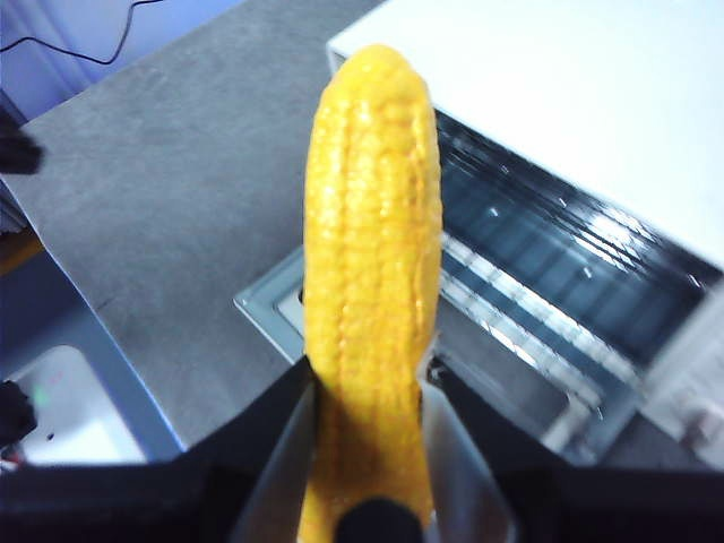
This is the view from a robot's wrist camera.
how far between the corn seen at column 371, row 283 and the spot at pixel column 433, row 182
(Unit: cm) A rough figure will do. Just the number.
3
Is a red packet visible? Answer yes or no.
No.
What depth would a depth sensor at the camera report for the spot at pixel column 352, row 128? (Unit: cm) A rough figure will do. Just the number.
11
